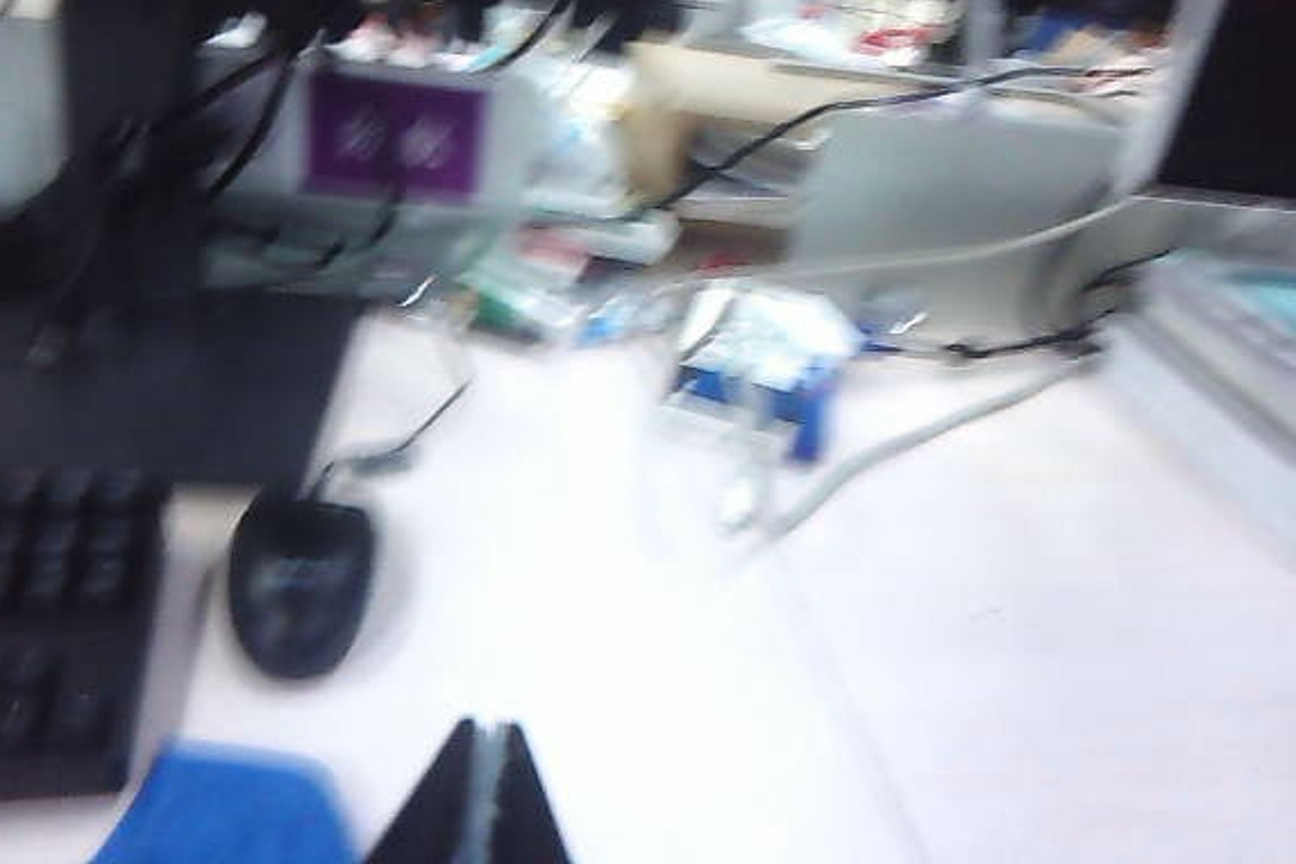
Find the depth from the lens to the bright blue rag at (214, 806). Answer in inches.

13.5 in

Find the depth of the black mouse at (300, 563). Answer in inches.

16.4 in

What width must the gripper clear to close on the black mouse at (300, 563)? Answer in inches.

2.2 in

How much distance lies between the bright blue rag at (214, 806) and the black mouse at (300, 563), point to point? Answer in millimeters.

97 mm

